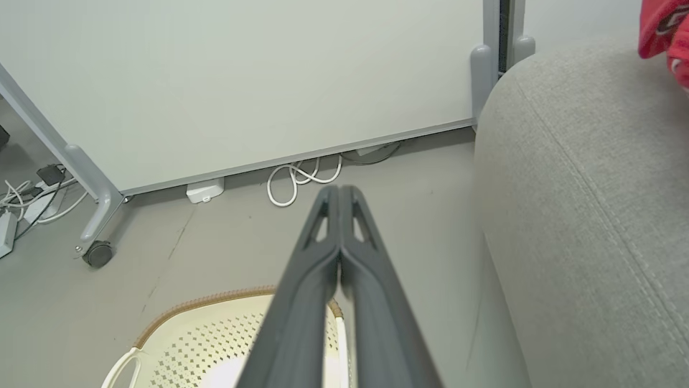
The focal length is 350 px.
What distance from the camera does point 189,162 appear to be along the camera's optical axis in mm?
840

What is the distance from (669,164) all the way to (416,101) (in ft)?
1.783

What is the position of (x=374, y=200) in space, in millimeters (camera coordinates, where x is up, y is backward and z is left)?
(-13, -767, -63)

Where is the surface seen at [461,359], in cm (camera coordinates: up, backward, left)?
(-23.3, -50.1, -16.3)

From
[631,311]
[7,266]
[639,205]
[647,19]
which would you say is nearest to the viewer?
[631,311]

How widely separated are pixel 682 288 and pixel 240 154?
0.788m

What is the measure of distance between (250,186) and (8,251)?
74.6cm

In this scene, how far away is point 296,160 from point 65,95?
20.07 inches

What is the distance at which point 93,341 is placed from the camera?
0.675 metres

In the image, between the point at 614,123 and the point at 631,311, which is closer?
the point at 631,311

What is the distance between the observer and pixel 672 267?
0.622ft

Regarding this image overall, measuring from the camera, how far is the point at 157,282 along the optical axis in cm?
74.6

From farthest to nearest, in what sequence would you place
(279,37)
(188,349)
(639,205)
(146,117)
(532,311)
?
(146,117), (279,37), (188,349), (532,311), (639,205)

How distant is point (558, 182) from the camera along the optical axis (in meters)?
0.275

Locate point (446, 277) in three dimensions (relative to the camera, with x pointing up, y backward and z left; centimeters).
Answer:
(-14.0, -59.6, -16.9)

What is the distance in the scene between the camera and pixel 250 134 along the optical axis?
0.785 m

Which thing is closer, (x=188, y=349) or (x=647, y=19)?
(x=647, y=19)

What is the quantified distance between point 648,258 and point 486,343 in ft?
1.166

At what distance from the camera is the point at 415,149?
2.811 feet

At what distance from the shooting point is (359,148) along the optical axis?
2.678ft

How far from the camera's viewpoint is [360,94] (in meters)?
0.721

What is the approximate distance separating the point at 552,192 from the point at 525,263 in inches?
2.93

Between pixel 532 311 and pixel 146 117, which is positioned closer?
pixel 532 311
